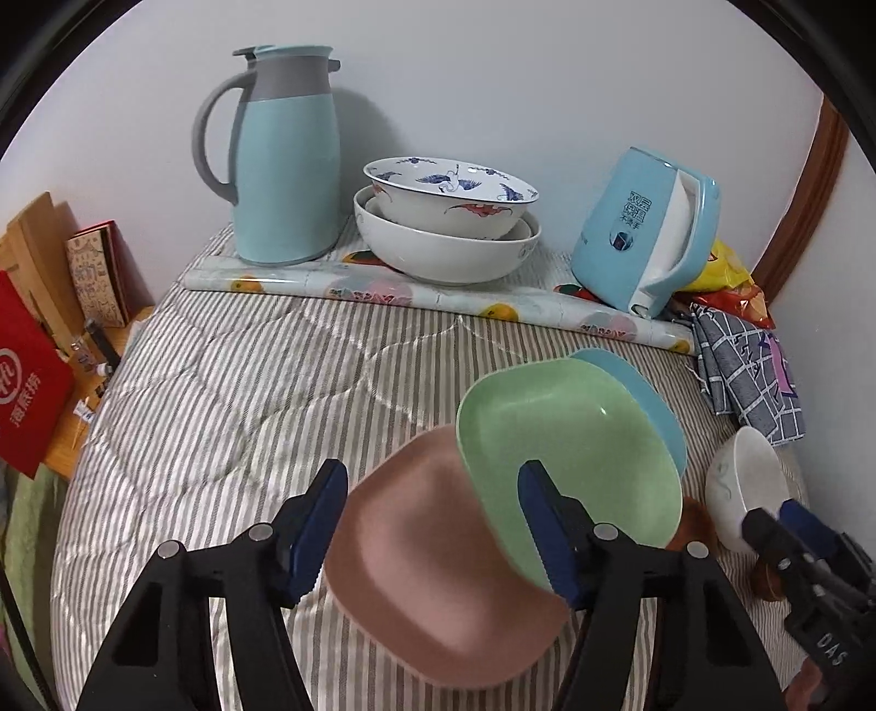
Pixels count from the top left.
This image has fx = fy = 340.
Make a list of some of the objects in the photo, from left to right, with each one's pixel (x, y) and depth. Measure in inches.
- light blue thermos jug: [282, 188]; 10.3 in
- pink plate: [414, 558]; 7.0 in
- white bowl: [439, 258]; 10.7 in
- white bowl: [452, 197]; 9.5 in
- green plate: [600, 449]; 8.0 in
- blue electric kettle: [652, 231]; 11.1 in
- blue plate: [660, 416]; 9.8 in
- brown wooden bowl: [696, 524]; 7.5 in

